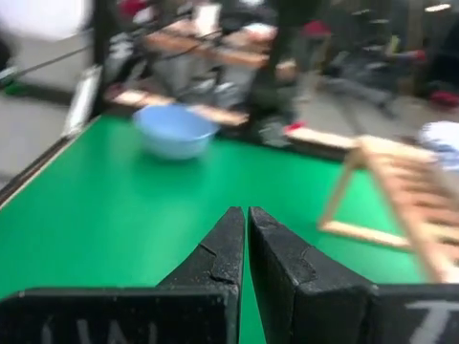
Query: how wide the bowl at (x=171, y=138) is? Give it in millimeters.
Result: My estimate is 158 millimeters.
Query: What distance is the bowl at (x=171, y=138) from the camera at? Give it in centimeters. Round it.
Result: The camera is 56 centimeters from the bowl at (x=171, y=138).
